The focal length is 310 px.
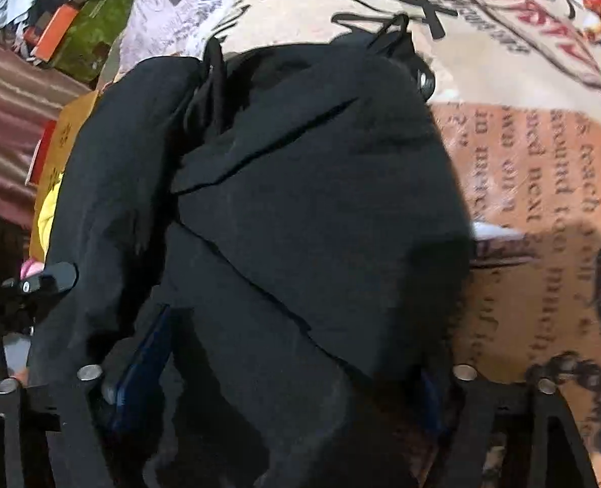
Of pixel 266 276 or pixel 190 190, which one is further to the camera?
pixel 190 190

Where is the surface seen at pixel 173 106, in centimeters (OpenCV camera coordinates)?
(-6.8, -7.5, 14.8)

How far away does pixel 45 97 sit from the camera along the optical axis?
1103 mm

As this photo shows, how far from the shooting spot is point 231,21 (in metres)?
0.200

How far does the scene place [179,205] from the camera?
14.2 centimetres

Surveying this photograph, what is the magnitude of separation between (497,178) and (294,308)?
85 millimetres

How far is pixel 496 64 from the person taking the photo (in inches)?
4.27

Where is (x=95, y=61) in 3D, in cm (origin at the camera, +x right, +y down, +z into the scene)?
(-100.4, -90.6, 110.6)

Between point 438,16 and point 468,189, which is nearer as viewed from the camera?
point 468,189

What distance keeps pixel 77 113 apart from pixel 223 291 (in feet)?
2.869

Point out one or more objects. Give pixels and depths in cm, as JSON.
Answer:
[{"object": "jacket", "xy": [308, 198], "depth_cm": 10.8}, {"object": "metal eyelet", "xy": [425, 80], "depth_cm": 11.5}, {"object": "cardboard box", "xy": [66, 133], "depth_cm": 66.8}, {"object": "bedspread", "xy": [536, 148], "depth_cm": 8.8}]

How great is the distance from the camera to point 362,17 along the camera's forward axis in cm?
14.5

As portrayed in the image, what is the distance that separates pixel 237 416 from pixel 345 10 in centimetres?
21.4

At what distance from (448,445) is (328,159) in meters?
0.094

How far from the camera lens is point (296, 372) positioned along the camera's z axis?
0.089 metres

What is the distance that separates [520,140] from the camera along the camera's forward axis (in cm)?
9.2

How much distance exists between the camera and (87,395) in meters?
0.055

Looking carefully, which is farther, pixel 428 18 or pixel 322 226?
pixel 428 18
